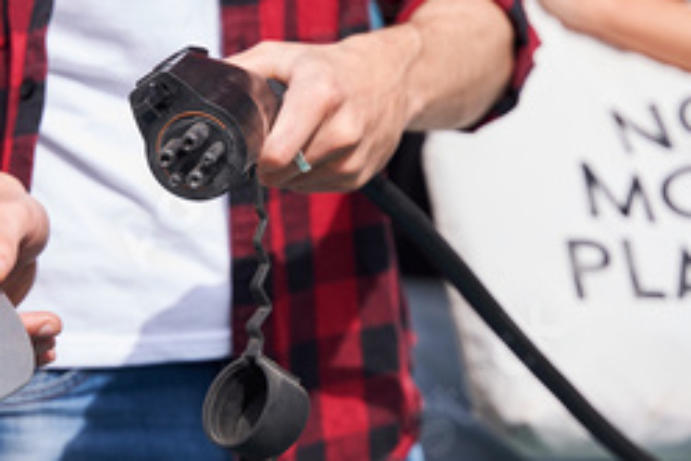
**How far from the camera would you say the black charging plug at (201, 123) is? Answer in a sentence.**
The picture puts the black charging plug at (201, 123) at a depth of 1.3 meters.

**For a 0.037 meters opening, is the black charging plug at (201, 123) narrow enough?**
No.

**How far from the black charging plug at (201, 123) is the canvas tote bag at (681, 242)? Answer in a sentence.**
The Euclidean distance from the canvas tote bag at (681, 242) to the black charging plug at (201, 123) measures 0.8 meters.

